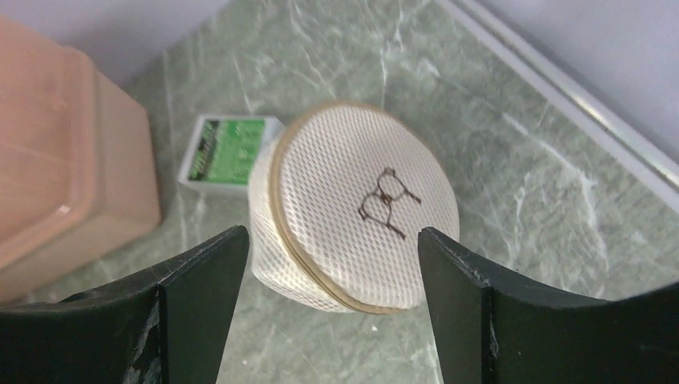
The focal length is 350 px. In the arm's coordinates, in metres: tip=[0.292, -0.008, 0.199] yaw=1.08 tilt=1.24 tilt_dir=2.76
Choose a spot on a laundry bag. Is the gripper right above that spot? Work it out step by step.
Laundry bag: pixel (350, 188)
Going straight down, the gripper lands at: (379, 262)
Error right in the image ≈ -0.017 m
Error up in the image ≈ 0.051 m
Image right, in the arm's axes = (cos(yaw), sin(yaw)) = (cos(1.08), sin(1.08)) = (0.471, 0.882)
Image up, in the arm's axes = (-sin(yaw), cos(yaw)) = (-0.882, 0.471)
Move = error right * image right + error up * image up = -0.017 * (0.471, 0.882) + 0.051 * (-0.882, 0.471) = (-0.053, 0.009) m
Goal = tip + move = (0.292, -0.008) + (-0.053, 0.009) = (0.239, 0.001) m
Length of the move = sqrt((-0.053)^2 + 0.009^2) = 0.054 m
Lined up (within 0.02 m)? 0.054 >= 0.02, so no
